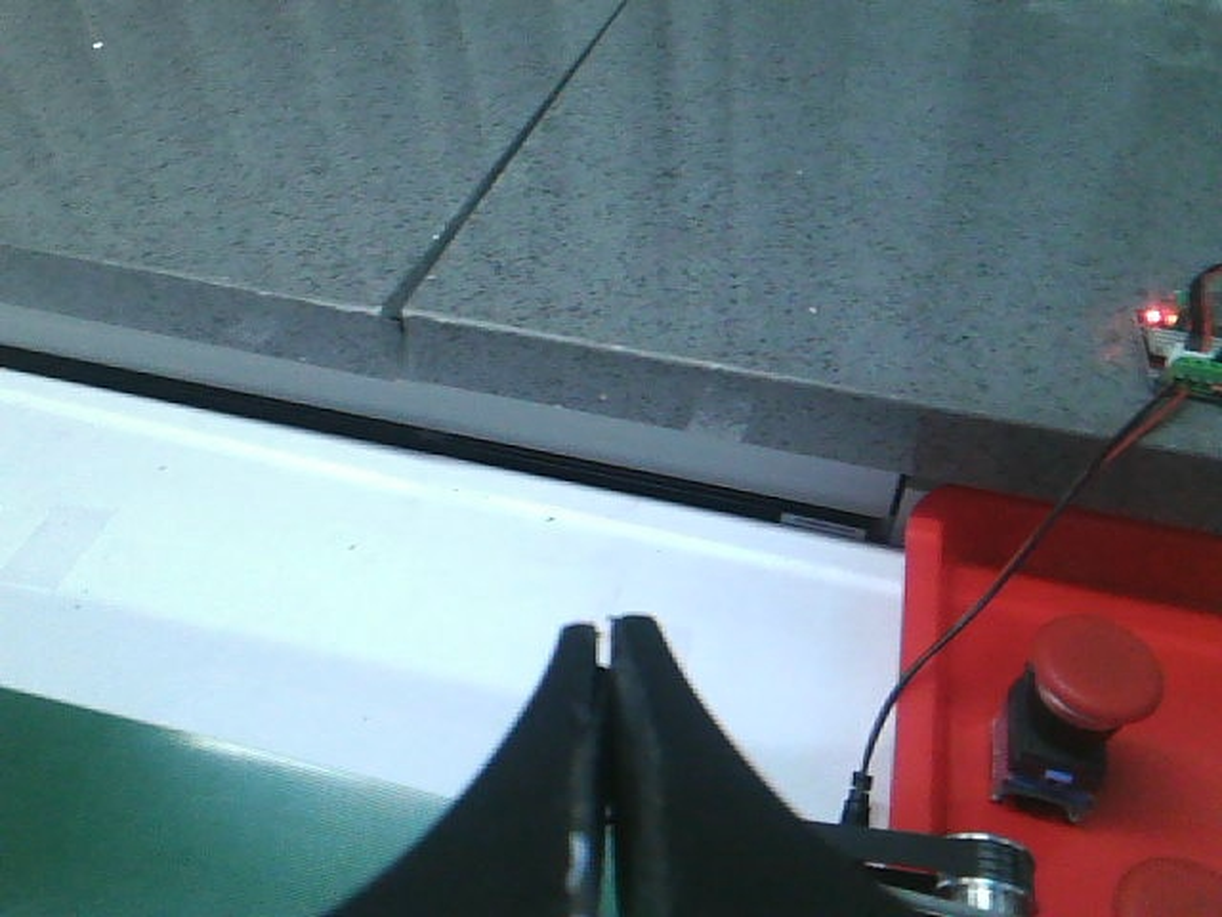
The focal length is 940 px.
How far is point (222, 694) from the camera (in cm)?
37.6
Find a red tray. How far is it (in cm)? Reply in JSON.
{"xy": [1152, 577], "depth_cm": 39.2}
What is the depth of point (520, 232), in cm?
44.5
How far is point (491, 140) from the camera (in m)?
0.512
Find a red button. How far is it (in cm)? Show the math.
Position in the image: (1096, 673)
Endpoints: (1076, 616), (1117, 727)
Size in the image = sqrt((1117 - 1076)**2 + (727 - 616)**2) = 118 px
True size ~ 3.5 cm
Depth = focal length * true size / size in the image = 940 * 3.5 / 118 = 27.9 cm
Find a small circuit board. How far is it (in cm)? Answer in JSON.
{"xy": [1180, 329], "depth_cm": 36.8}
